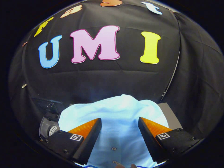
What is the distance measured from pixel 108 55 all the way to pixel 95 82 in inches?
9.49

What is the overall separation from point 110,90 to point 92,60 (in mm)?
290

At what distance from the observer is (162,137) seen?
0.053m

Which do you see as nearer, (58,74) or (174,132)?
(174,132)

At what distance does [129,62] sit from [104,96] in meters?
0.361

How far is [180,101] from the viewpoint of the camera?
0.449 meters

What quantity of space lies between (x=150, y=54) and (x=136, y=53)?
9.9cm

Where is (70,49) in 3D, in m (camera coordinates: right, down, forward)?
(-0.301, -0.282, 0.432)

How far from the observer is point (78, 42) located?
1.348 ft

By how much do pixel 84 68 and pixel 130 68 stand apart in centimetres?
32.7

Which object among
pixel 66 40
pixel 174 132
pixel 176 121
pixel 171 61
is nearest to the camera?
pixel 174 132

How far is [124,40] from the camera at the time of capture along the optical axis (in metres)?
0.410

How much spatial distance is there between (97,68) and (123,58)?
0.190 meters

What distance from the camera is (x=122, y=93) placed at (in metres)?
0.599

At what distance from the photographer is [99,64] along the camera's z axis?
19.46 inches

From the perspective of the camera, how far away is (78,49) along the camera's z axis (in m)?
0.439

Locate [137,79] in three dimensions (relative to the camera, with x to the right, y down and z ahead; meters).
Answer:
(0.183, -0.042, 0.540)

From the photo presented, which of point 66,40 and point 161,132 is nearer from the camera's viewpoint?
point 161,132

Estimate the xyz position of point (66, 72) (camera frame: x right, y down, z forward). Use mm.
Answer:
(-360, -108, 515)

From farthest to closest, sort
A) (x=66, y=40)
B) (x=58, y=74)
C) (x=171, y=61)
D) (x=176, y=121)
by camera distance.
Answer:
(x=58, y=74) → (x=171, y=61) → (x=66, y=40) → (x=176, y=121)

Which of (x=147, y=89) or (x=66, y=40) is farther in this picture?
(x=147, y=89)

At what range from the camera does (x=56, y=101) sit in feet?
2.173

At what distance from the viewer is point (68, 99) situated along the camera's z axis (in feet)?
2.109
